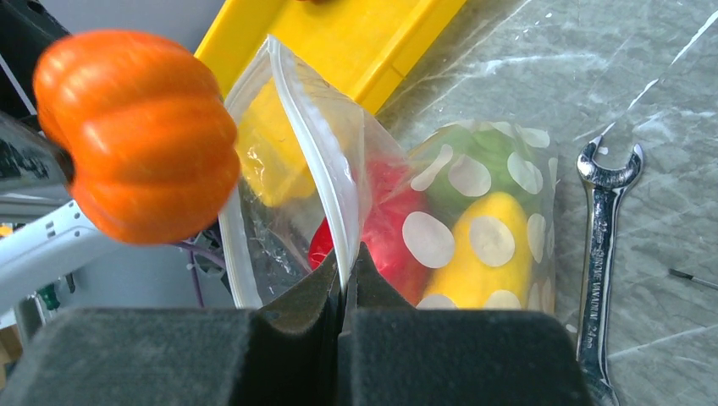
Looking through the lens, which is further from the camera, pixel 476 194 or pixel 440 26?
pixel 440 26

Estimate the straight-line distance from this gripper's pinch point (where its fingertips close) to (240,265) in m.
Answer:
0.07

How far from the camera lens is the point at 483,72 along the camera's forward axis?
0.34 metres

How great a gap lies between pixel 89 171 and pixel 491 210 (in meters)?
0.19

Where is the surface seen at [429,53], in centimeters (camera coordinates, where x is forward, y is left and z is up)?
(36.9, -6.5, 14.9)

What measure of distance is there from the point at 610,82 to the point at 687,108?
0.05 metres

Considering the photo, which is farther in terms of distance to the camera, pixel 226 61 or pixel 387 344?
pixel 226 61

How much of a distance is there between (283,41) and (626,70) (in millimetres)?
375

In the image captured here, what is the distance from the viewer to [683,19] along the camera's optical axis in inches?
10.58

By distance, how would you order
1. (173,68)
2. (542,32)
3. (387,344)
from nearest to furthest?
1. (387,344)
2. (173,68)
3. (542,32)

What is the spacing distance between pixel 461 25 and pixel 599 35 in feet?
0.39

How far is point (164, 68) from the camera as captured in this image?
12.0cm

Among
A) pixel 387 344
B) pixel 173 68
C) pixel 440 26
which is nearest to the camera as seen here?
pixel 387 344

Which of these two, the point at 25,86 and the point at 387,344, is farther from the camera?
the point at 25,86

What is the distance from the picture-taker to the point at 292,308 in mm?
79

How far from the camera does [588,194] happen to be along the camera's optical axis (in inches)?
11.24

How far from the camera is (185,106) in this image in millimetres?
122

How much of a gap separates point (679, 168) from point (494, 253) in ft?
0.56

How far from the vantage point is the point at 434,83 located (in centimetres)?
36.3

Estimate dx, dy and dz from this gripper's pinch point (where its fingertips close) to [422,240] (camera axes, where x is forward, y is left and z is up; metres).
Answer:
(0.043, -0.036, -0.002)

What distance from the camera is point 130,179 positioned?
11.8 centimetres

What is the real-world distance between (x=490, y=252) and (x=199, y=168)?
0.512 ft

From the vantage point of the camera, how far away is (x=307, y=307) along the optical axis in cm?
8.0

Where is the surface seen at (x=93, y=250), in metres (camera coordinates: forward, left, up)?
(0.334, 0.250, -0.045)

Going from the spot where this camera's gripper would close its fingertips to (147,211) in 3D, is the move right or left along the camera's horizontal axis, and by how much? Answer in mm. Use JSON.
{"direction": "left", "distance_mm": 68}

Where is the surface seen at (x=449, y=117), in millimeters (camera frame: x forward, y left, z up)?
(352, -80, 80)

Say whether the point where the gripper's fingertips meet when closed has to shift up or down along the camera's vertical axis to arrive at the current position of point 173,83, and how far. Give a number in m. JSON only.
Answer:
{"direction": "up", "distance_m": 0.058}
